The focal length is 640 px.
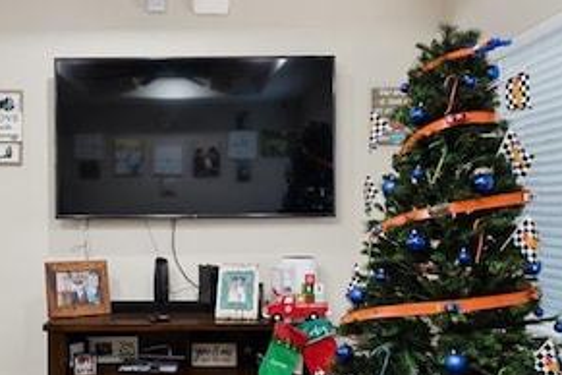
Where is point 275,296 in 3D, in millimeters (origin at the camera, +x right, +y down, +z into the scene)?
(-44, 606, 3526)

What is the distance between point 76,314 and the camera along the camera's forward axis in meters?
3.31

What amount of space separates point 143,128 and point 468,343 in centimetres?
213

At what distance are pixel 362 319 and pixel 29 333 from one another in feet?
7.08

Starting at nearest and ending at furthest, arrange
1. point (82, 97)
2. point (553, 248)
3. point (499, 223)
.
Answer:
point (499, 223), point (553, 248), point (82, 97)

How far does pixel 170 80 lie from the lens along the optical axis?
3566mm

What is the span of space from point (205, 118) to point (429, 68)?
1560mm

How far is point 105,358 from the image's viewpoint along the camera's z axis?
3.36m

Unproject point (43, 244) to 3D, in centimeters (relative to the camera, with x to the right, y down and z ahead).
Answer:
(-139, 33, 357)

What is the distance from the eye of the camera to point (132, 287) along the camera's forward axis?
3.61m

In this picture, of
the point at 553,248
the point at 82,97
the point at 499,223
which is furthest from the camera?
the point at 82,97

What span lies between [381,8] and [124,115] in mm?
1617

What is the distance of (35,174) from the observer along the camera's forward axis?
11.7ft

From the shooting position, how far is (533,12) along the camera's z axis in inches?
117

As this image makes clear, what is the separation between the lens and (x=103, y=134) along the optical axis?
3.52 meters

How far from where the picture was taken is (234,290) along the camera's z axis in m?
3.36

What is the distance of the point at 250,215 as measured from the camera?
11.9ft

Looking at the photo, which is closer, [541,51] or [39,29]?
[541,51]

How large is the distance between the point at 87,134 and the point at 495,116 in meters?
2.18

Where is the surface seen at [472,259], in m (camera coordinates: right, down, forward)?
(0.63, 0.25, 2.24)

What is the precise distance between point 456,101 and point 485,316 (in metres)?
0.74

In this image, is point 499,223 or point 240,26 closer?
point 499,223

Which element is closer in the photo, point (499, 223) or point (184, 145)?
point (499, 223)
